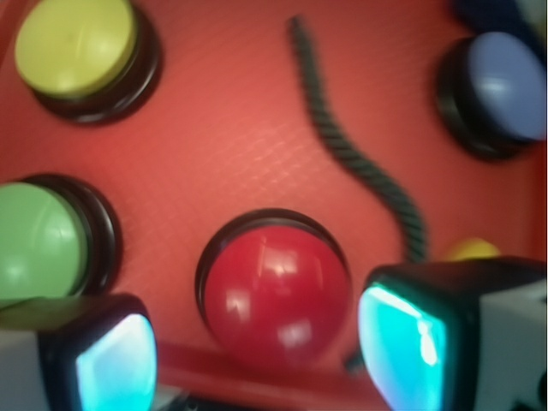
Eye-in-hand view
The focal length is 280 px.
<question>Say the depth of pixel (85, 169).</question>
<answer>approx. 16.6 centimetres</answer>
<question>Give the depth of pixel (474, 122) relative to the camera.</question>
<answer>approx. 16.1 centimetres</answer>
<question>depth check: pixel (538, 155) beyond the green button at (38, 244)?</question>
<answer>yes</answer>
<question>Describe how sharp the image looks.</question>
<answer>The image is soft and somewhat blurry overall.</answer>
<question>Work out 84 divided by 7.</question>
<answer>12</answer>
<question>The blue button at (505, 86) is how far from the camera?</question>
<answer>approx. 15.3 centimetres</answer>
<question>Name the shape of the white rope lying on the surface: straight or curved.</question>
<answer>Curved, but the rope is dark, not white.</answer>
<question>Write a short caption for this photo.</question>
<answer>Colourful dome buttons and a twisted cord lie on a red surface in front of a gripper.</answer>
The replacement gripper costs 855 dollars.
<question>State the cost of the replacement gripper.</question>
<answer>The replacement gripper costs 855 dollars.</answer>
